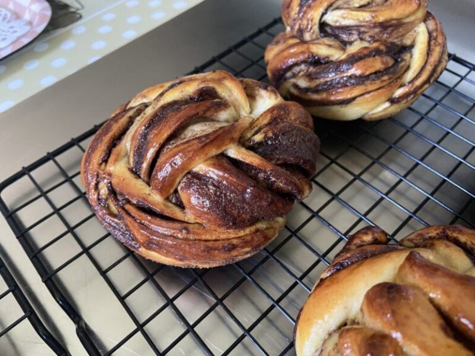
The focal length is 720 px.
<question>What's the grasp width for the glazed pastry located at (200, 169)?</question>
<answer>10.0 cm</answer>
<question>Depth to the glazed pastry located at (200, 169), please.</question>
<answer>29.8 cm</answer>
